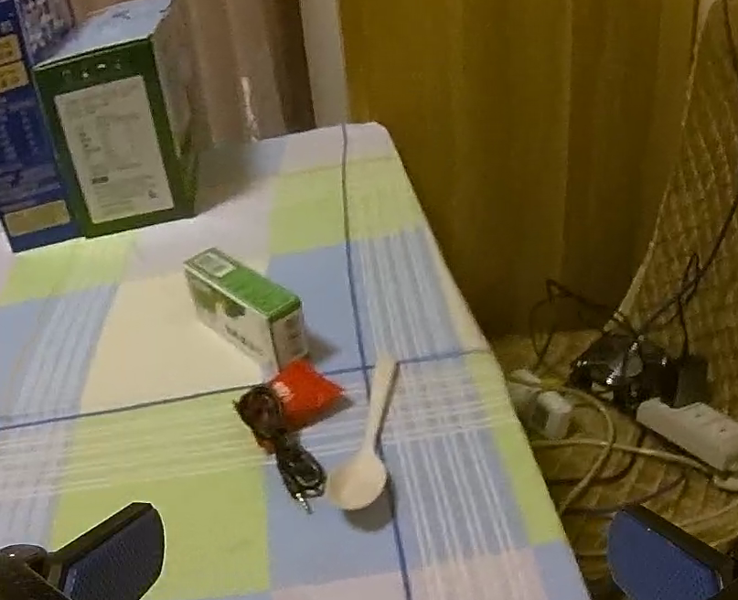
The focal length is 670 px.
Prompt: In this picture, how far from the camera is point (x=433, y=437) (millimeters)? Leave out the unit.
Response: 438

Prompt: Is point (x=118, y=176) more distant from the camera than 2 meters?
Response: No.

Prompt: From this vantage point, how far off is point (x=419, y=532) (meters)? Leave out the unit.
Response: 0.377

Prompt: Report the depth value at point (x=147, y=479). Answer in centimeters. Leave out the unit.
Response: 43.3

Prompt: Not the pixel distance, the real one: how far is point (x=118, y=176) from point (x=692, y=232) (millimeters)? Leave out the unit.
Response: 714

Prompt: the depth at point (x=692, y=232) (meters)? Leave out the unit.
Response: 0.844

